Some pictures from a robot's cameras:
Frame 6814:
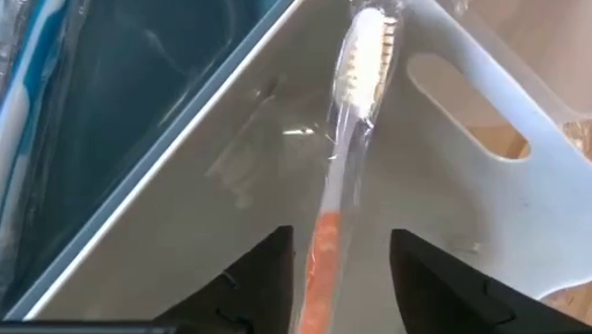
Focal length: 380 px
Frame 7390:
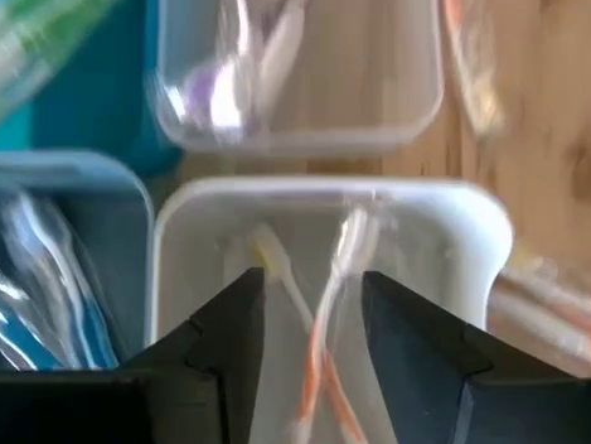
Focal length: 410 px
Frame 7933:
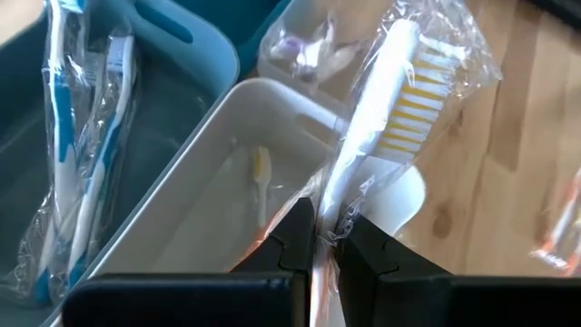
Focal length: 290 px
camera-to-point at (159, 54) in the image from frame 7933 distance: 22.9 centimeters.
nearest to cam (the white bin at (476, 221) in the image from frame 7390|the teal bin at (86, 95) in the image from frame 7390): The white bin.
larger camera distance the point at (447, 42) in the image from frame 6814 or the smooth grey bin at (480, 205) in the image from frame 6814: The smooth grey bin at (480, 205) in the image from frame 6814.
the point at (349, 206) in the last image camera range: 7.8 centimeters.
